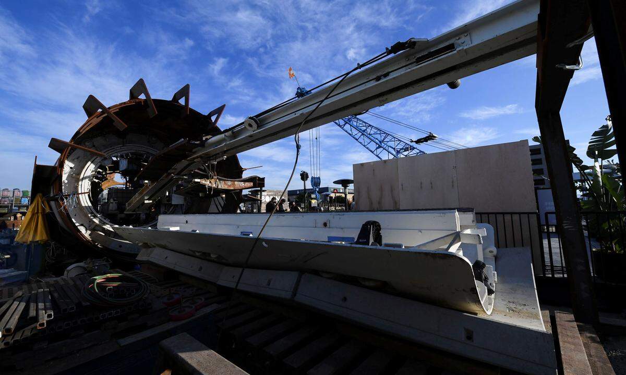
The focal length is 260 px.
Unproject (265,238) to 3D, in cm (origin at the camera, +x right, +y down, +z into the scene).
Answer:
(-43, 47, 239)

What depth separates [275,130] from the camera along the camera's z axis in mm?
3887

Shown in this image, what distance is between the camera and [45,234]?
6512 mm

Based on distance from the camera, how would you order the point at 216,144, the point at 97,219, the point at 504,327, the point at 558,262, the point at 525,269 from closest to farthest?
the point at 504,327, the point at 525,269, the point at 216,144, the point at 558,262, the point at 97,219

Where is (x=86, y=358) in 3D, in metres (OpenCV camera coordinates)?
(-1.89, 1.43, 2.19)

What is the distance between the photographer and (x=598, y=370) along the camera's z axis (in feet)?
6.14

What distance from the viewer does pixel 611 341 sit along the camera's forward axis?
253 cm

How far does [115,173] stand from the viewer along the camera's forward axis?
9.20 metres

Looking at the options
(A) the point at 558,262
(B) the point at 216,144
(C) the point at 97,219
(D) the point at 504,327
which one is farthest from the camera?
(C) the point at 97,219

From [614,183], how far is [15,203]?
30.6 meters

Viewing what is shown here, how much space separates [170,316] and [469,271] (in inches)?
118

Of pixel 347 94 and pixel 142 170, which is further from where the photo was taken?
pixel 142 170

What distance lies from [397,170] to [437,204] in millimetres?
1249

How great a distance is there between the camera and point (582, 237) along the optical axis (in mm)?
2799

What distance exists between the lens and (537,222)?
15.1 feet

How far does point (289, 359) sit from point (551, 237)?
14059 millimetres

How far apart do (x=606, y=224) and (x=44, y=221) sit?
11.9m

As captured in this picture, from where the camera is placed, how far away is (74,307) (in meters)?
2.65

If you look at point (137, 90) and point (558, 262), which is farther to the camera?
point (137, 90)

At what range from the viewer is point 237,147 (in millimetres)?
4633

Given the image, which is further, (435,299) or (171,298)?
(171,298)

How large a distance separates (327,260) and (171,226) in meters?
4.52

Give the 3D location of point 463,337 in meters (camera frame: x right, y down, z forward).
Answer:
(1.02, 1.02, 1.77)
